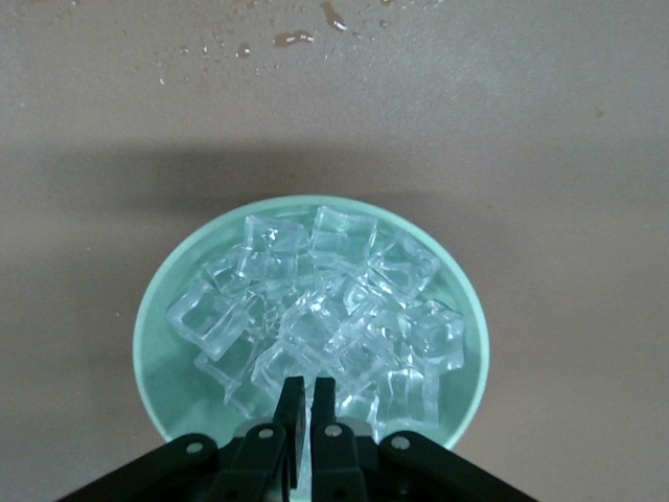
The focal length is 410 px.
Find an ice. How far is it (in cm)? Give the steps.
Position in the image: (435, 337)
Edge pixels: (408, 340), (463, 333)
Size in the image = sqrt((463 - 408)^2 + (340 - 333)^2) = 55 px
Physical size ≈ 2.3 cm
Depth = focal length * physical size / size in the image = 410 * 2.3 / 55 = 17.1 cm
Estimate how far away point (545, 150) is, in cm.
18.4
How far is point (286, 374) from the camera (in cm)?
17.8
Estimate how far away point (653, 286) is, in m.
0.204
